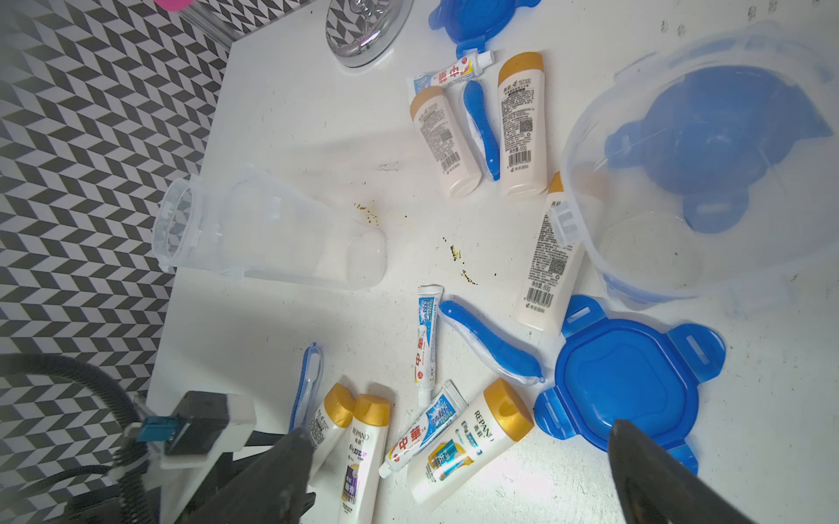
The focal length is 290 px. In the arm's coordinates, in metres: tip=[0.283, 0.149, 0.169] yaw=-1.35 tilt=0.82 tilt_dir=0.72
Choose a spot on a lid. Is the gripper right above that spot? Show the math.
Lid: at (630, 372)
Where the gripper would land: (536, 389)
Error right in the image ~ 0.064 m
Error up in the image ~ 0.015 m
Image right, in the arm's axes = (cos(yaw), sin(yaw)) = (cos(-1.35), sin(-1.35)) = (0.219, -0.976)
Image up, in the arm's axes = (-sin(yaw), cos(yaw)) = (0.976, 0.219)
Move = error right * image right + error up * image up = 0.064 * (0.219, -0.976) + 0.015 * (0.976, 0.219) = (0.029, -0.059) m
New position = tip + move = (0.283, 0.149) + (0.029, -0.059) = (0.312, 0.090) m
Length of the move = sqrt(0.029**2 + (-0.059)**2) = 0.066 m
Lined up (within 0.02 m)? 0.066 >= 0.02, so no
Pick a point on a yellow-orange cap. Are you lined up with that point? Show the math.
Yellow-orange cap: at (511, 411)
Where the gripper would land: (536, 389)
Error right in the image ~ -0.015 m
Error up in the image ~ -0.013 m
Image right, in the arm's axes = (cos(yaw), sin(yaw)) = (cos(-1.35), sin(-1.35)) = (0.219, -0.976)
Image up, in the arm's axes = (-sin(yaw), cos(yaw)) = (0.976, 0.219)
Move = error right * image right + error up * image up = -0.015 * (0.219, -0.976) + (-0.013) * (0.976, 0.219) = (-0.016, 0.012) m
New position = tip + move = (0.283, 0.149) + (-0.016, 0.012) = (0.267, 0.161) m
Length of the move = sqrt((-0.016)**2 + 0.012**2) = 0.02000 m
Lined up (within 0.02 m)? 0.02000 >= 0.02, so no
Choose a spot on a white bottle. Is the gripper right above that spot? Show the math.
White bottle: at (522, 71)
Where the gripper would land: (536, 389)
Error right in the image ~ 0.010 m (measured in the arm's xy plane; from this camera angle, the point appears left of the landing spot)
Error up in the image ~ 0.250 m
Image right, in the arm's axes = (cos(yaw), sin(yaw)) = (cos(-1.35), sin(-1.35)) = (0.219, -0.976)
Image up, in the arm's axes = (-sin(yaw), cos(yaw)) = (0.976, 0.219)
Move = error right * image right + error up * image up = 0.010 * (0.219, -0.976) + 0.250 * (0.976, 0.219) = (0.246, 0.045) m
New position = tip + move = (0.283, 0.149) + (0.246, 0.045) = (0.529, 0.194) m
Length of the move = sqrt(0.246**2 + 0.045**2) = 0.250 m
Lined up (within 0.02 m)? 0.250 >= 0.02, so no
